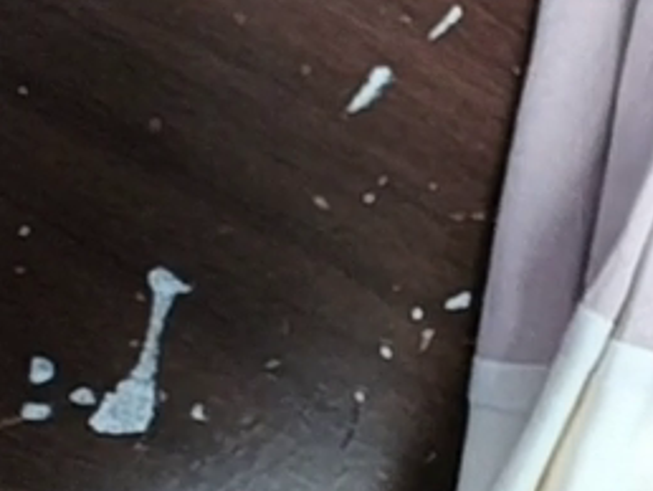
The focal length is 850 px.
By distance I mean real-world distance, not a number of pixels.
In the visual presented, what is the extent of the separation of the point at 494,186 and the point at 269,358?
0.194ft

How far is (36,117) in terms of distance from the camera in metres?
0.145

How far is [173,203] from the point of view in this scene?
15.3cm

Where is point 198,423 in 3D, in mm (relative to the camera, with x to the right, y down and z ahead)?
(-24, 33, 156)

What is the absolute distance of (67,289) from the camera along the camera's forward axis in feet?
0.483

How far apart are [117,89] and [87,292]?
0.036 metres

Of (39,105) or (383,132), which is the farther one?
(383,132)

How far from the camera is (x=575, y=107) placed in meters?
0.173

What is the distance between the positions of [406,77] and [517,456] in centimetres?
7.8

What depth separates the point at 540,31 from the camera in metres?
0.176

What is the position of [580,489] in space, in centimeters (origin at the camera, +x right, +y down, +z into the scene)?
(5.0, 4.9, 16.0)

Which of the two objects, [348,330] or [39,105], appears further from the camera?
[348,330]

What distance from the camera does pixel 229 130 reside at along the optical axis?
156 mm

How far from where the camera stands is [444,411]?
0.173 meters

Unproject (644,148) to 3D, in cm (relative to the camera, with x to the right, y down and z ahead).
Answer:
(6.5, -2.1, 16.7)

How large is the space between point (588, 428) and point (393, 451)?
4.0 centimetres

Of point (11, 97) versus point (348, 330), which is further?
point (348, 330)

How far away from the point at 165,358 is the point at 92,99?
0.159ft

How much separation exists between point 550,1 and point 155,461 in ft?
0.411

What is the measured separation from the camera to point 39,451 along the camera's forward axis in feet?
0.479

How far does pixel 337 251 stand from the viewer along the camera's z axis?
0.539 feet
